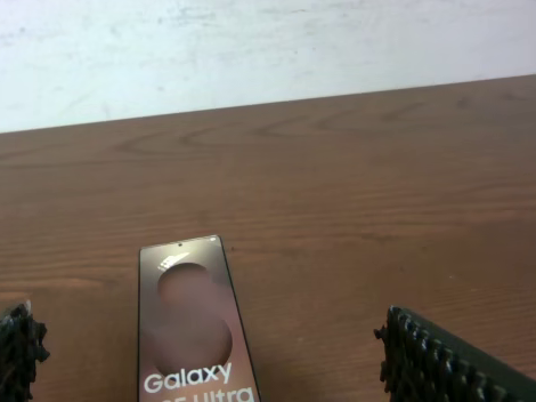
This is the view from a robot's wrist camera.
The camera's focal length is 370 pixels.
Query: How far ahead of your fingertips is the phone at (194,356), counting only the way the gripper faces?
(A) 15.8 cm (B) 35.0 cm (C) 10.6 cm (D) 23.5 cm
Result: (C) 10.6 cm
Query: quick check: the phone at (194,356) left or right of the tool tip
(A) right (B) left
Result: (B) left
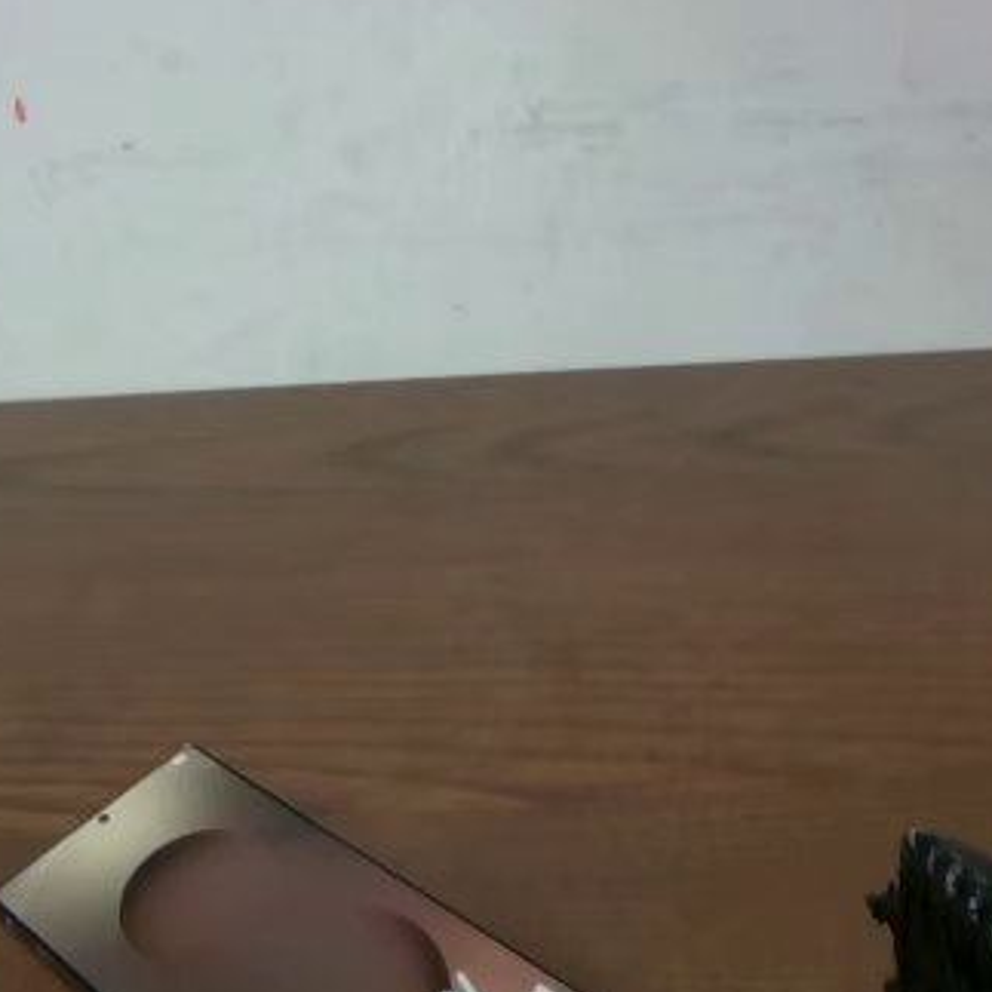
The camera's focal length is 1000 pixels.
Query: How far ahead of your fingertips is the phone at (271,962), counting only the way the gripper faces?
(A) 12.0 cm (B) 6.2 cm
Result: (A) 12.0 cm
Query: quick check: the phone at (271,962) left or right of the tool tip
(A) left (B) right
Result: (A) left
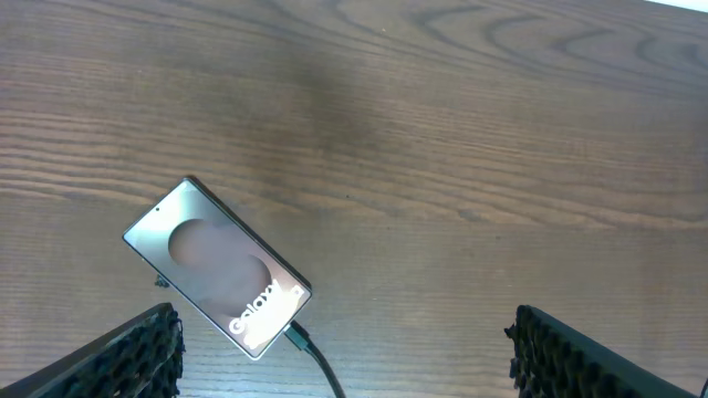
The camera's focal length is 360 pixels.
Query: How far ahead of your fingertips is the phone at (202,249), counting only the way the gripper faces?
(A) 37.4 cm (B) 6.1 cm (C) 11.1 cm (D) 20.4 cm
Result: (D) 20.4 cm
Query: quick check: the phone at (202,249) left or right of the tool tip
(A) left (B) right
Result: (A) left
